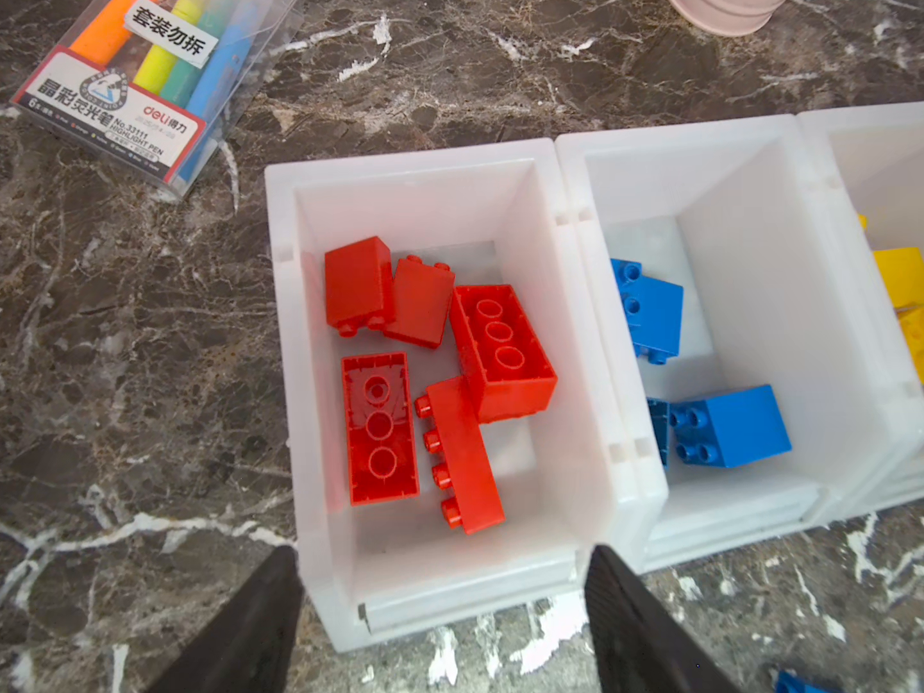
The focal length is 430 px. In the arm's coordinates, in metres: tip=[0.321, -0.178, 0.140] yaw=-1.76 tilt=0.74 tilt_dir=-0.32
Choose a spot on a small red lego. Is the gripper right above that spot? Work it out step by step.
Small red lego: at (453, 440)
Where the gripper would land: (404, 503)
Offset right in the picture ≈ 0.020 m
Offset up in the picture ≈ 0.027 m
Picture right, in the arm's axes = (cos(yaw), sin(yaw)) = (cos(-1.76), sin(-1.76)) = (-0.188, -0.982)
Picture up, in the arm's axes = (-sin(yaw), cos(yaw)) = (0.982, -0.188)
Move = offset right × picture right + offset up × picture up = 0.020 × (-0.188, -0.982) + 0.027 × (0.982, -0.188) = (0.023, -0.025) m
Goal = tip + move = (0.321, -0.178) + (0.023, -0.025) = (0.344, -0.203) m
Distance to move = √(0.023² + (-0.025)²) = 0.034 m
Lined up (within 0.02 m)? 0.034 ≥ 0.02, so no
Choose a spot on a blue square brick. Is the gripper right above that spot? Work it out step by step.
Blue square brick: at (727, 427)
Where the gripper would land: (404, 503)
Offset right in the picture ≈ 0.157 m
Offset up in the picture ≈ 0.033 m
Picture right, in the arm's axes = (cos(yaw), sin(yaw)) = (cos(-1.76), sin(-1.76)) = (-0.188, -0.982)
Picture up, in the arm's axes = (-sin(yaw), cos(yaw)) = (0.982, -0.188)
Move = offset right × picture right + offset up × picture up = 0.157 × (-0.188, -0.982) + 0.033 × (0.982, -0.188) = (0.003, -0.160) m
Goal = tip + move = (0.321, -0.178) + (0.003, -0.160) = (0.324, -0.338) m
Distance to move = √(0.003² + (-0.160)²) = 0.160 m
Lined up (within 0.02 m)? 0.160 ≥ 0.02, so no
